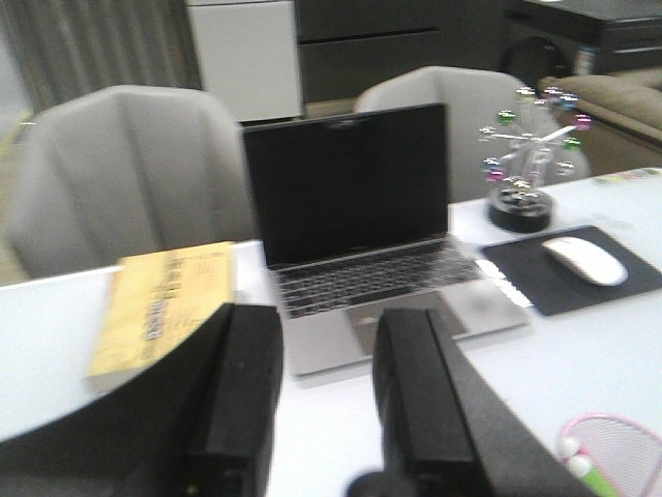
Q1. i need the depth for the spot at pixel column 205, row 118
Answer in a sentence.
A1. The distance from the camera to the spot at pixel column 205, row 118 is 1000 millimetres.

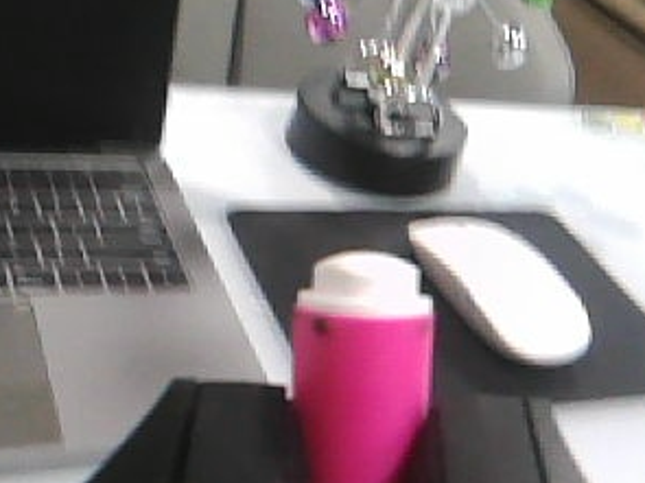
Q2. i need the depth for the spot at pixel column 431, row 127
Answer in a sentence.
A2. The distance from the camera to the spot at pixel column 431, row 127 is 625 millimetres.

